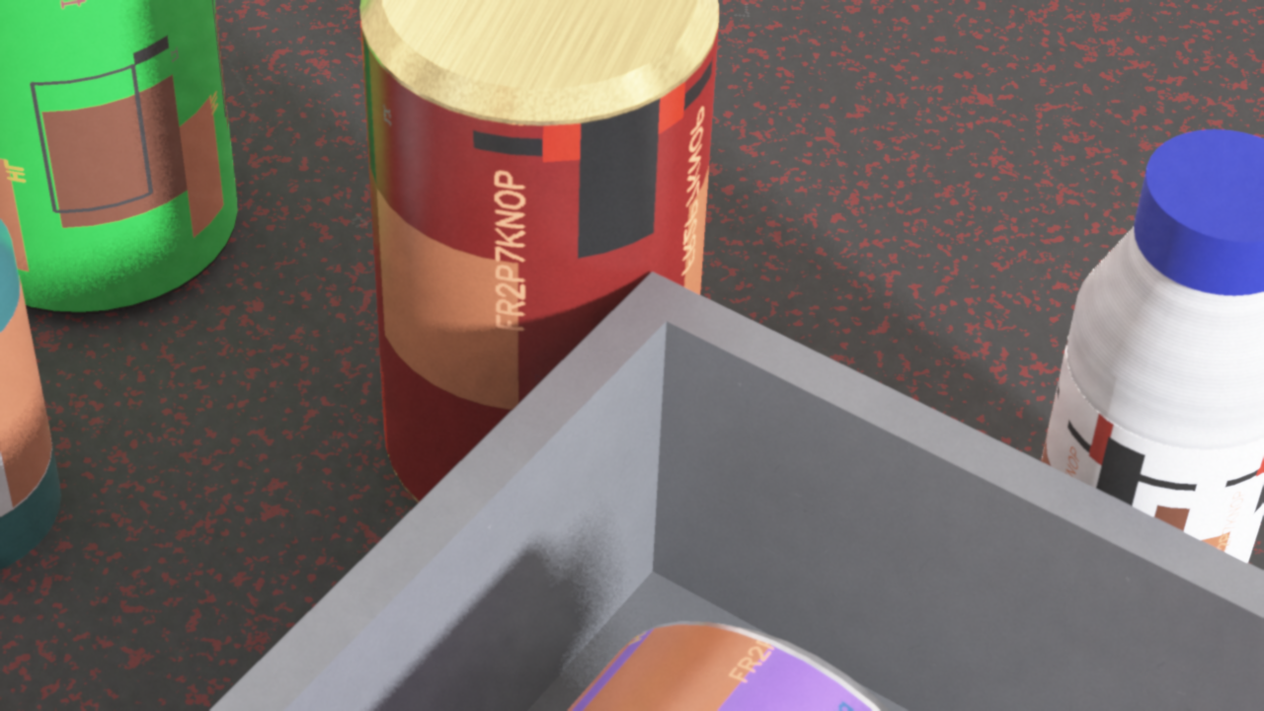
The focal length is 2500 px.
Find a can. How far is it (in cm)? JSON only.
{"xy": [521, 194], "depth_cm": 44.8}
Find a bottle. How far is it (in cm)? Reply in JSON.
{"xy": [1176, 349], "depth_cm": 44.6}
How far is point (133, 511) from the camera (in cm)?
52.6
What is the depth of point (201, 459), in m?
0.537
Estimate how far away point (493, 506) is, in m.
0.432
